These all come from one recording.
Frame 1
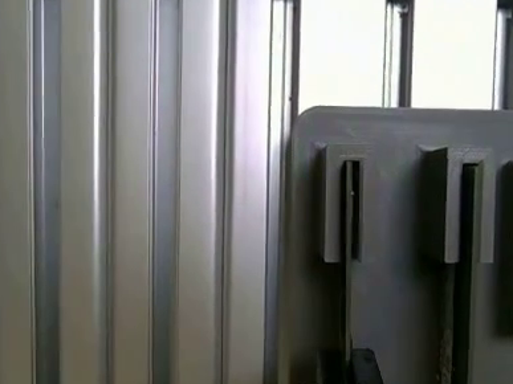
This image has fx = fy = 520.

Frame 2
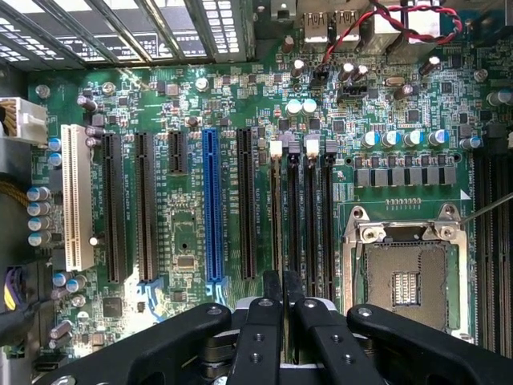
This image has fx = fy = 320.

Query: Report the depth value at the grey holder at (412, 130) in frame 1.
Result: About 17.6 cm.
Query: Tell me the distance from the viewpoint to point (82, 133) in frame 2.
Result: About 18.8 cm.
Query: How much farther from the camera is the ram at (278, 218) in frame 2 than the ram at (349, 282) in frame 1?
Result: 3.3 cm.
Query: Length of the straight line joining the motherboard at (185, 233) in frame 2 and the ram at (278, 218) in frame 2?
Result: About 5.9 cm.
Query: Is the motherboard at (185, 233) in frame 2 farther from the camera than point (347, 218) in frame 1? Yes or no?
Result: Yes.
